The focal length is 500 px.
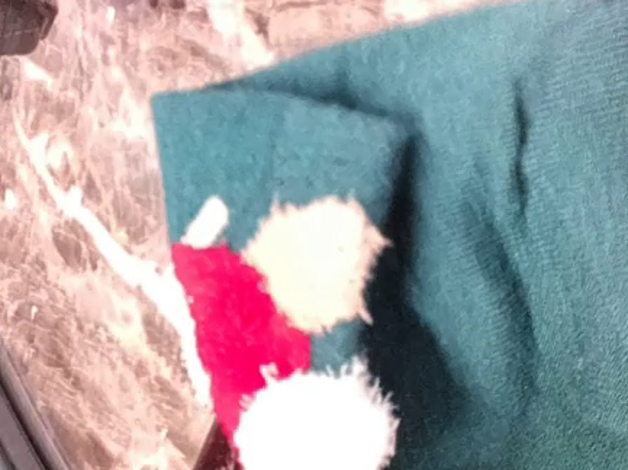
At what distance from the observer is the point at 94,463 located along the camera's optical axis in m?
0.12

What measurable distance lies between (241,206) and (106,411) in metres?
0.08

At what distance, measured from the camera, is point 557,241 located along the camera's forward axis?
5.8 cm

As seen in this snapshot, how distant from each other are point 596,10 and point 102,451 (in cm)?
14.7

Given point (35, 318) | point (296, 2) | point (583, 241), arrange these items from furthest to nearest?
1. point (35, 318)
2. point (296, 2)
3. point (583, 241)

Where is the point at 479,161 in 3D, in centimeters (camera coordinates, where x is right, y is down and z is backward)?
(2.2, -1.0, -6.3)

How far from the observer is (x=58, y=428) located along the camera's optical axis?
0.13m

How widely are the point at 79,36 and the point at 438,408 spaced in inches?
4.40

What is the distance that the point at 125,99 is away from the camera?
0.10 meters

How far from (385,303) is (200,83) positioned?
0.180ft

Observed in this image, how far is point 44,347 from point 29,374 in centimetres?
1.7

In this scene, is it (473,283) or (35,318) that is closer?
(473,283)

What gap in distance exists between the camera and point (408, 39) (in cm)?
6.9

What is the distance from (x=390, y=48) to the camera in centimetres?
7.0

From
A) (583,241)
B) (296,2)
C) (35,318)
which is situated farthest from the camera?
(35,318)

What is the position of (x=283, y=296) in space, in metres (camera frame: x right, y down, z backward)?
(-0.004, 0.008, -0.066)

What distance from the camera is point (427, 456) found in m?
0.07

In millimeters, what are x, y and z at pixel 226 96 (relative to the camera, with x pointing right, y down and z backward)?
(-13, -20, -71)

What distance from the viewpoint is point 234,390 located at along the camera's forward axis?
0.216 ft

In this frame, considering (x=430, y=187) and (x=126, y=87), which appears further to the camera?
(x=126, y=87)

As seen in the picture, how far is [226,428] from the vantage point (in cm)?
6.5

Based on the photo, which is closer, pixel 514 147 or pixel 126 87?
pixel 514 147

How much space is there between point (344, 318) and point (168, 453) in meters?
0.07
